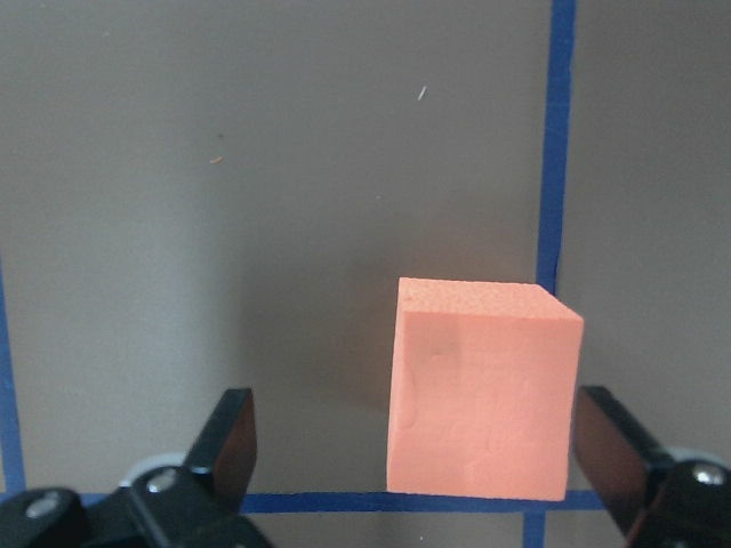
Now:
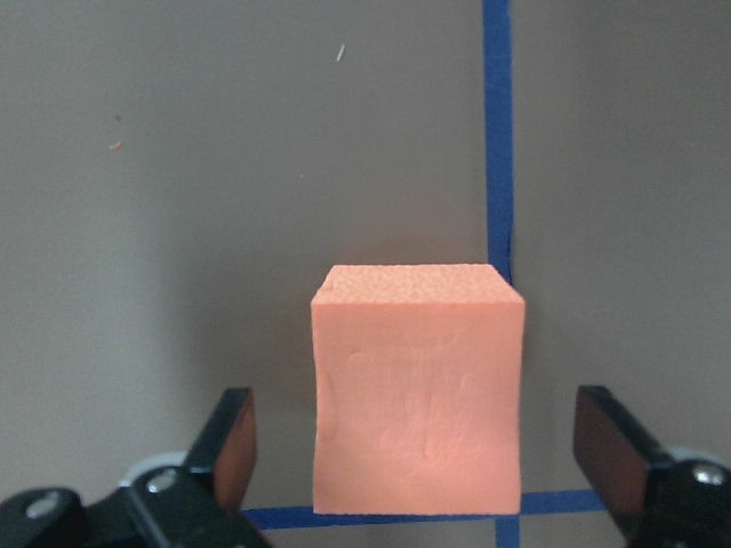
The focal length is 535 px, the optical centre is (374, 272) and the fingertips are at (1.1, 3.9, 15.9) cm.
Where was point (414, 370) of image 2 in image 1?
[485, 373]
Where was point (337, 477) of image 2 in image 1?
[411, 460]
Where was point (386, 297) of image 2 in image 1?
[464, 309]
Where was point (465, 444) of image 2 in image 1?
[523, 439]
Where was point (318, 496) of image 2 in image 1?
[393, 476]
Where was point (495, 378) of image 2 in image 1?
[553, 383]
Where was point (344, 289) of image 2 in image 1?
[423, 299]
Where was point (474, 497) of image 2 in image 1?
[527, 484]
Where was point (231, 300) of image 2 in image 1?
[301, 304]
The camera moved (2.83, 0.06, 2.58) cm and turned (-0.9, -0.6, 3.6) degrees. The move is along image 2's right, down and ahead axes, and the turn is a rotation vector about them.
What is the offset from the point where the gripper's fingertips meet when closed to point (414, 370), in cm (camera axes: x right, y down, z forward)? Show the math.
Match in image 1: (485, 373)
Lens distortion: small
Without the rotation = (485, 373) rotated by (0.9, 0.6, -3.6) degrees = (496, 357)
Shift in x = 496 - 414 = 82 px
Pixels from centre = 496 - 374 = 122 px
Depth = (focal length × move right - pixels from centre × move ahead) / shift = (535 × 2.83 - 122 × 2.58) / 82 = (1514.05 - 314.76) / 82 = 1199.29 / 82 = 14.6 cm
Right of the camera = (x - centre x) × depth / focal length = (414 - 374) × 14.6 / 535 = 1.1 cm
Down from the camera = (y - centre y) × depth / focal length = (370 - 272) × 14.6 / 535 = 2.7 cm
From the fingertips = (right, down, depth) - fingertips = (1.1, 2.7, 14.6) - (1.1, 3.9, 15.9) = (0.0, -1.2, -1.3) cm
Between the fingers? maybe
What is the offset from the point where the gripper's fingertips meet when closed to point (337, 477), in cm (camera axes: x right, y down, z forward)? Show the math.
Match in image 1: (411, 460)
Lens distortion: small
Without the rotation = (411, 460) rotated by (0.9, 0.6, -3.6) degrees = (428, 448)
Shift in x = 428 - 337 = 91 px
Pixels from centre = 428 - 374 = 54 px
Depth = (focal length × move right - pixels from centre × move ahead) / shift = (535 × 2.83 - 54 × 2.58) / 91 = (1514.05 - 139.32) / 91 = 1374.73 / 91 = 15.1 cm
Right of the camera = (x - centre x) × depth / focal length = (337 - 374) × 15.1 / 535 = -1.0 cm
Down from the camera = (y - centre y) × depth / focal length = (477 - 272) × 15.1 / 535 = 5.8 cm
From the fingertips = (right, down, depth) - fingertips = (-1.0, 5.8, 15.1) - (1.1, 3.9, 15.9) = (-2.1, 1.9, -0.8) cm
Between the fingers? maybe
